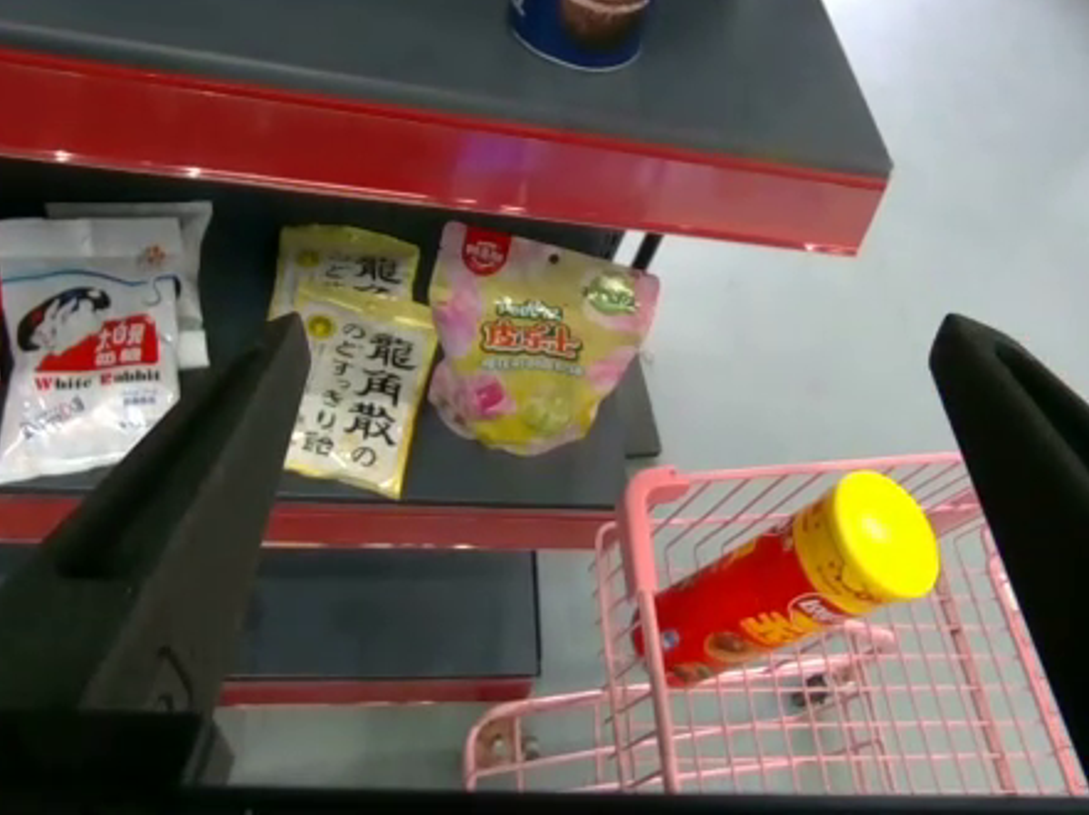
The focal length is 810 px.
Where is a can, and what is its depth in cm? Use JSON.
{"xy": [848, 559], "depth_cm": 40.7}
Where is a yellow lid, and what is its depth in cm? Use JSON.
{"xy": [877, 514], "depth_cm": 42.0}
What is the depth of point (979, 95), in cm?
231.3
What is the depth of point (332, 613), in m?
1.01
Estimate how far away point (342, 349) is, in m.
0.72
